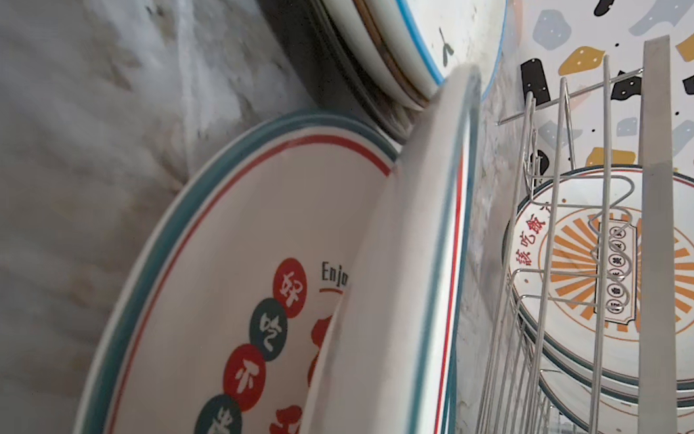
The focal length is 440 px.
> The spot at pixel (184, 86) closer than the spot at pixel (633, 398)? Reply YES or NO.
YES
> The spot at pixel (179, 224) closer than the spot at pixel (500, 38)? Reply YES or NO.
YES
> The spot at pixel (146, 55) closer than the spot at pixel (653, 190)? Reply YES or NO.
YES
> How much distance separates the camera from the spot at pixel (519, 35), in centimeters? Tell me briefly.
From where the picture was taken, the spot at pixel (519, 35) is about 54.7 cm away.
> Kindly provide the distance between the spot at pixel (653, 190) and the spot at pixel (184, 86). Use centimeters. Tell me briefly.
distance from the spot at pixel (653, 190) to the spot at pixel (184, 86) is roughly 27.4 cm
